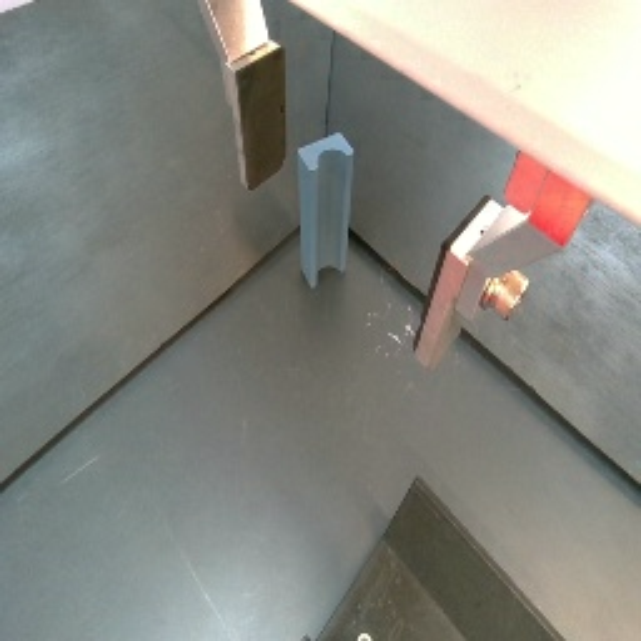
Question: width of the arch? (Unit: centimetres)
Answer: 4.1

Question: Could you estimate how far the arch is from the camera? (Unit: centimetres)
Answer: 34.5

